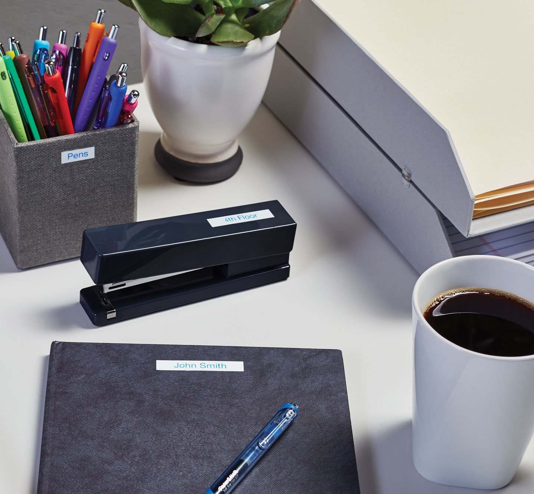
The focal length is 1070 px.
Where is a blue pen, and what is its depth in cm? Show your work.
Pixel: (254, 450)
Endpoints: (215, 493), (295, 405)
Size in pixels = √((295 − 215)² + (493 − 405)²) = 119 px
Actual size ≈ 6.9 cm
Distance = focal length × actual size ÷ size in pixels = 1070 × 6.9 ÷ 119 = 62.0 cm
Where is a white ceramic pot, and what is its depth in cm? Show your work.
Pixel: (204, 92)
Endpoints: (140, 18), (235, 154)
Size in pixels = √((235 − 140)² + (154 − 18)²) = 166 px
Actual size ≈ 11.8 cm
Distance = focal length × actual size ÷ size in pixels = 1070 × 11.8 ÷ 166 = 76.1 cm
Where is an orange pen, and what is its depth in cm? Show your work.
Pixel: (89, 53)
Endpoints: (75, 110), (100, 8)
Size in pixels = √((100 − 75)² + (110 − 8)²) = 105 px
Actual size ≈ 7.0 cm
Distance = focal length × actual size ÷ size in pixels = 1070 × 7.0 ÷ 105 = 71.3 cm
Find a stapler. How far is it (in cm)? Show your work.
Pixel: (184, 258)
Endpoints: (79, 292), (294, 233)
Size in pixels = √((294 − 79)² + (292 − 233)²) = 223 px
Actual size ≈ 14.6 cm
Distance = focal length × actual size ÷ size in pixels = 1070 × 14.6 ÷ 223 = 70.1 cm
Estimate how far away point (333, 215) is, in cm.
81.2
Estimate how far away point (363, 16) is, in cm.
81.7
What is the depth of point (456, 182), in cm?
69.3
